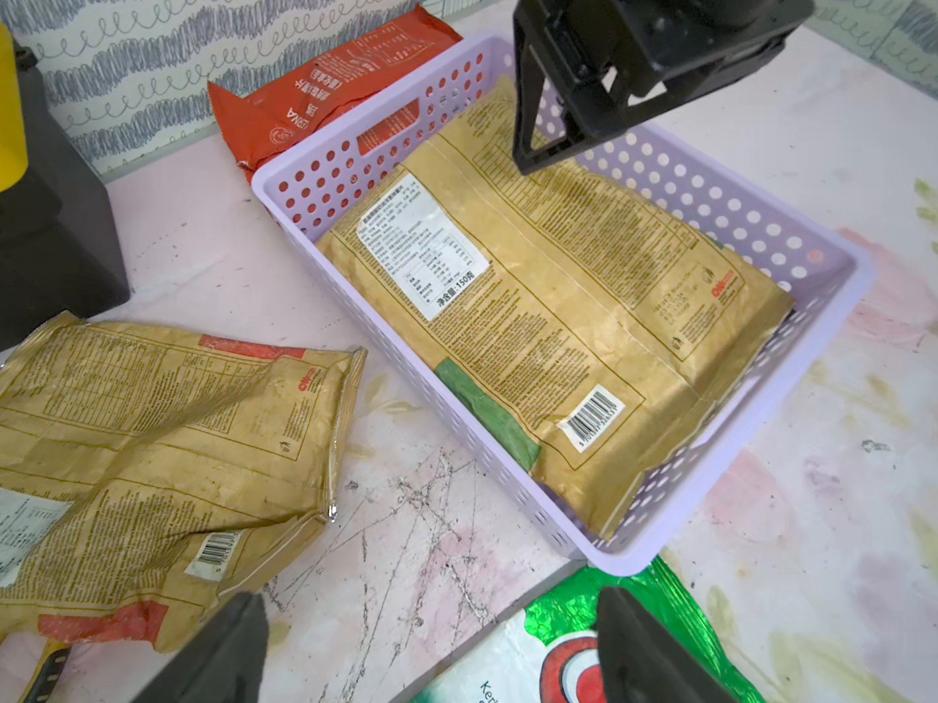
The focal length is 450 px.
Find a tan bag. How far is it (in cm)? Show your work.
Location: (141, 482)
Edges: (118, 638), (156, 327)
Size in pixels = √((156 - 118)² + (638 - 327)²) = 313 px
Actual size ≈ 20.5 cm
Depth = focal length × actual size / size in pixels = 450 × 20.5 / 313 = 29.5 cm
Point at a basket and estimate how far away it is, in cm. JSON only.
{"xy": [326, 173], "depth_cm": 36.2}
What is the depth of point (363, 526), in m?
0.300
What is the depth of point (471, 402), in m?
0.306
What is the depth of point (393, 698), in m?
0.260
